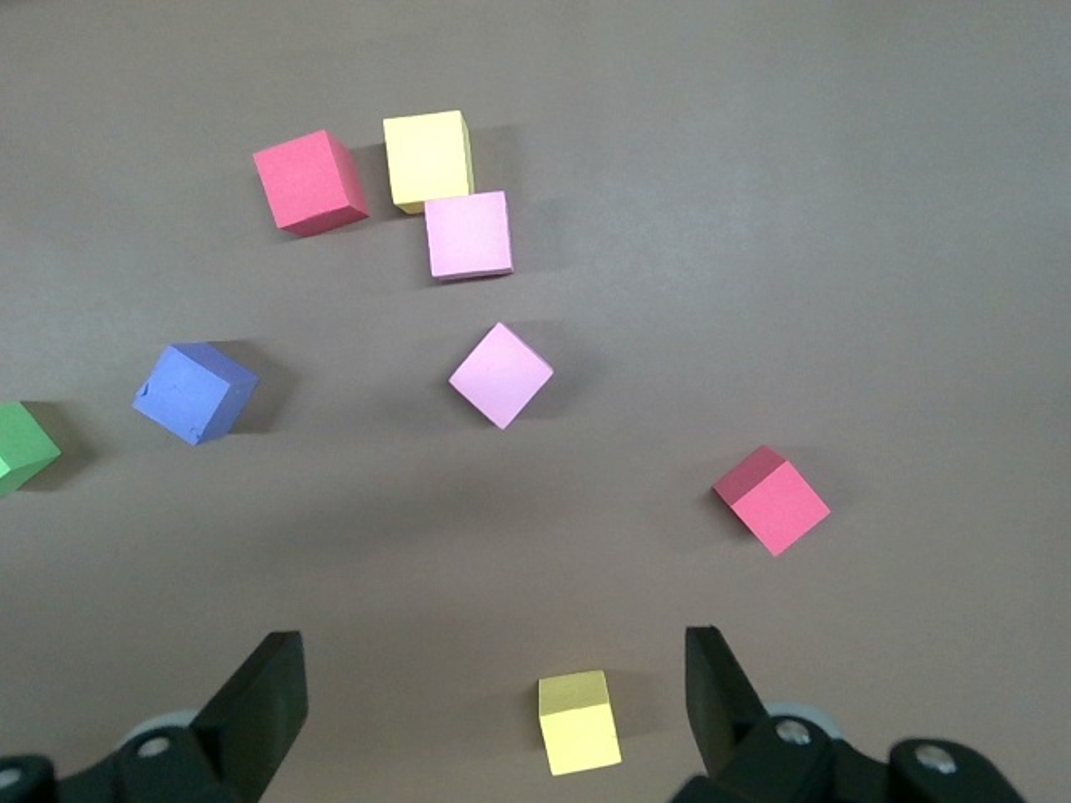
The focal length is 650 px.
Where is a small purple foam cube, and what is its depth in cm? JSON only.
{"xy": [466, 225], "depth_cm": 50.3}
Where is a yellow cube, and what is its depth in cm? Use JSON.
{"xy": [429, 154], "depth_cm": 49.5}
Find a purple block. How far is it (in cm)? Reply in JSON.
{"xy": [499, 377], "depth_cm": 51.7}
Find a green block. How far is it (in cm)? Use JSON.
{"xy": [27, 450], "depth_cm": 55.3}
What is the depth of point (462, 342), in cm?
57.3
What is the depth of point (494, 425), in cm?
58.3
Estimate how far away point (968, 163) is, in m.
0.55
